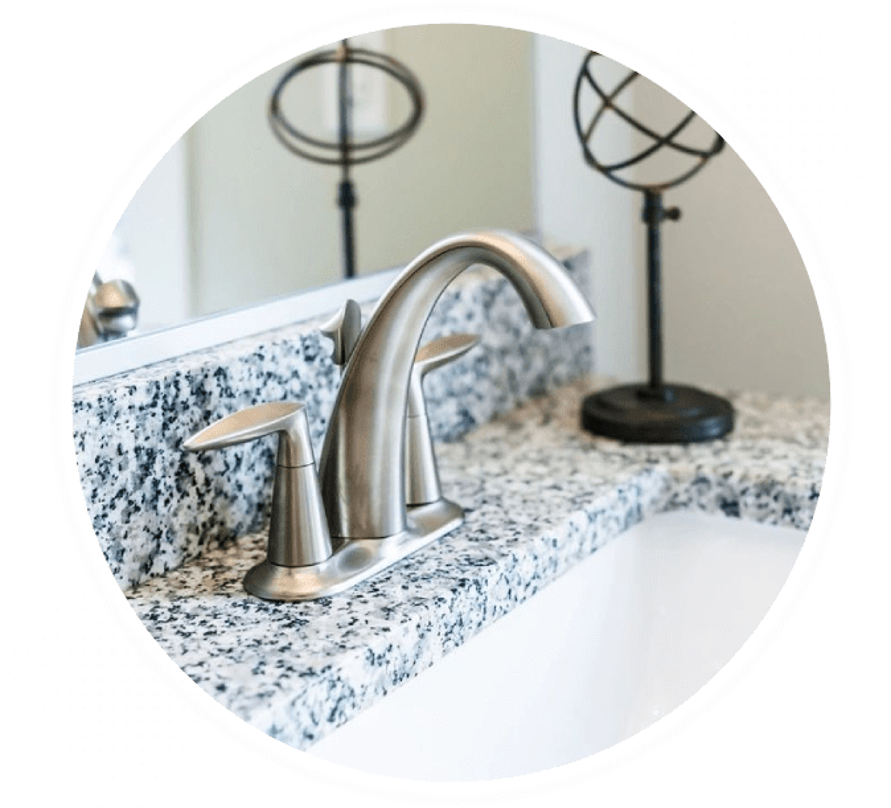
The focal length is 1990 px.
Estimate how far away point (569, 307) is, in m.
1.152
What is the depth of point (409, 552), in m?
1.243
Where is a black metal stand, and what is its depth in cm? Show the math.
Position in the image: (652, 396)
Edge pixels: (628, 76), (662, 441)
Size in the image = √((662 − 628)² + (441 − 76)²) = 367 px
Actual size ≈ 27.1 cm
Distance = focal length × actual size / size in the image = 1990 × 27.1 / 367 = 146.9 cm
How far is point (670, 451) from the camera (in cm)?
144.1
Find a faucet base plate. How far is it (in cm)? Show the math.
Position in the image: (353, 558)
Edge pixels: (255, 595), (462, 516)
Size in the image = √((462 − 255)² + (595 − 516)²) = 222 px
Actual size ≈ 13.5 cm
Distance = focal length × actual size / size in the image = 1990 × 13.5 / 222 = 121.0 cm
